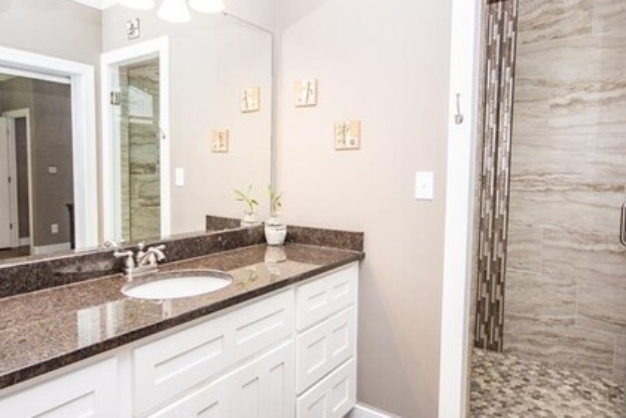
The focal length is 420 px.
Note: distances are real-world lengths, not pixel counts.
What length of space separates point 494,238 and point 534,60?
1.18 m

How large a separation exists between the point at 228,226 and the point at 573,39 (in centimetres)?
239

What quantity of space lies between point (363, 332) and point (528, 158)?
1.67m

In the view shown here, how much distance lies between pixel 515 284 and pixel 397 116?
1.71 m

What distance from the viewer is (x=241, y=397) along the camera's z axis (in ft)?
4.55

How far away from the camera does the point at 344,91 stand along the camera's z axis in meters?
2.05

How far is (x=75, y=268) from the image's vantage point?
1.37 metres

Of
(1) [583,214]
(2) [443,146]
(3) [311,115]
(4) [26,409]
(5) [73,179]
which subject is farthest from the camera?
(1) [583,214]

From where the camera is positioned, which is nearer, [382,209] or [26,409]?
[26,409]

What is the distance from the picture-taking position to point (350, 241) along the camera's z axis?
209cm

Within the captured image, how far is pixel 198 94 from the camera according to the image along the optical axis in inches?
77.6

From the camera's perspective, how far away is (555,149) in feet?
9.21

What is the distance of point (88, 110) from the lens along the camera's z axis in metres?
1.44

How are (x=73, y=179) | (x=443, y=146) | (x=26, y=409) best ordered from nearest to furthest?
(x=26, y=409) → (x=73, y=179) → (x=443, y=146)

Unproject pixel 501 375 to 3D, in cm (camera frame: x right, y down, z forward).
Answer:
(114, 102, 273)

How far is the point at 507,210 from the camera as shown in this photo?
297cm

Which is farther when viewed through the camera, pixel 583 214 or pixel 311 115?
pixel 583 214

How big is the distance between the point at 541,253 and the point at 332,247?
1.58 meters

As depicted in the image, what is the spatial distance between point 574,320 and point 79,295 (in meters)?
2.88

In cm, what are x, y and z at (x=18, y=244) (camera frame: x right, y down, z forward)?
(-93, 11, 124)

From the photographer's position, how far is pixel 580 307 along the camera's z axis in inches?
111

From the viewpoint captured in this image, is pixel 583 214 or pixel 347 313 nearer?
pixel 347 313

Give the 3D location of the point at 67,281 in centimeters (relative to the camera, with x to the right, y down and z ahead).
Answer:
(-83, 25, 135)
